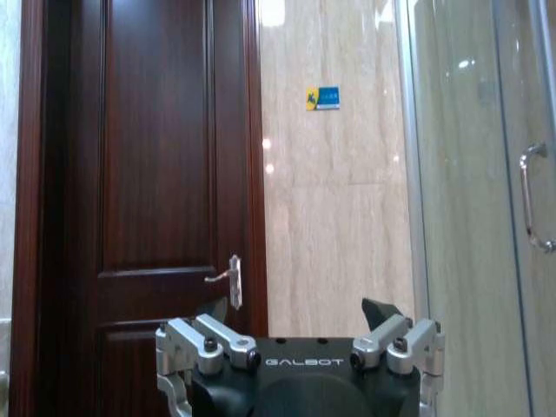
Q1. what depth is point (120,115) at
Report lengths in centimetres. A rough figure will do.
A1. Approx. 106cm

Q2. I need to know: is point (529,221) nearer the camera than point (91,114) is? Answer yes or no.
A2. Yes

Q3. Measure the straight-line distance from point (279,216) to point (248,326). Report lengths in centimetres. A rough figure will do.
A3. Approx. 28cm

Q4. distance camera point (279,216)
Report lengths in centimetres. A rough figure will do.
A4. Approx. 94cm

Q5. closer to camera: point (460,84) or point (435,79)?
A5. Point (460,84)

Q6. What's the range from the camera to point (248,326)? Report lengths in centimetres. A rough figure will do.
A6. Approx. 89cm

